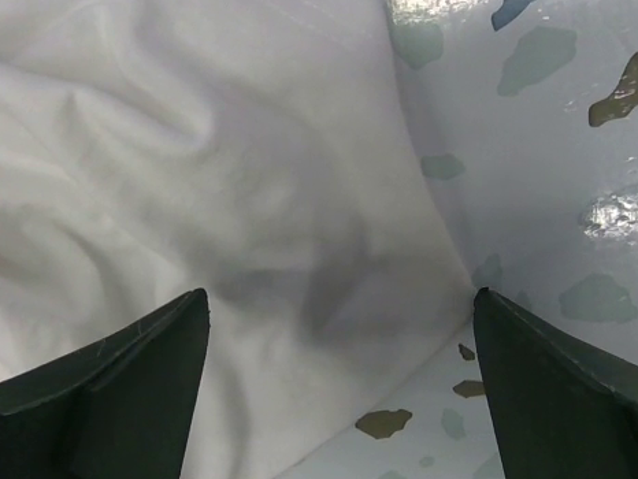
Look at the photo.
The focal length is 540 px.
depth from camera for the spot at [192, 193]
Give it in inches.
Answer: 5.8 inches
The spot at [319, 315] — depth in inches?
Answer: 6.6 inches
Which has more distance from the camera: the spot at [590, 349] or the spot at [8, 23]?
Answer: the spot at [8, 23]
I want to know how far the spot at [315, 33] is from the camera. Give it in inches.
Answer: 5.5 inches
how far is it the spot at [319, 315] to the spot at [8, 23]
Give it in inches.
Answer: 4.7 inches
